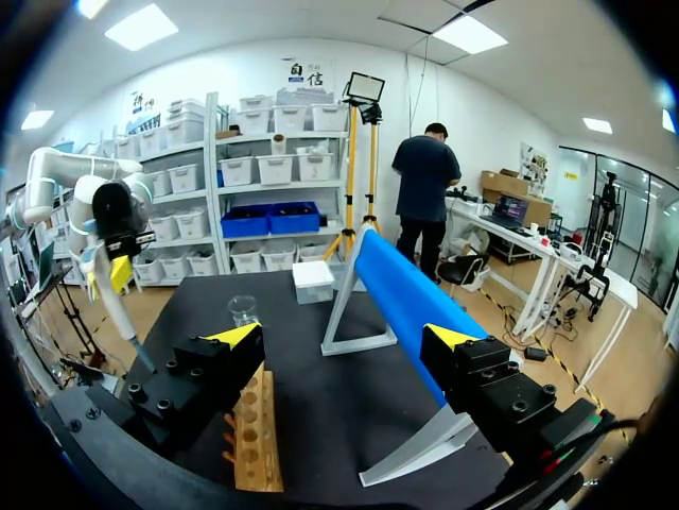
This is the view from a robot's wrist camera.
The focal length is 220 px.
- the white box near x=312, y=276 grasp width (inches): 4.1
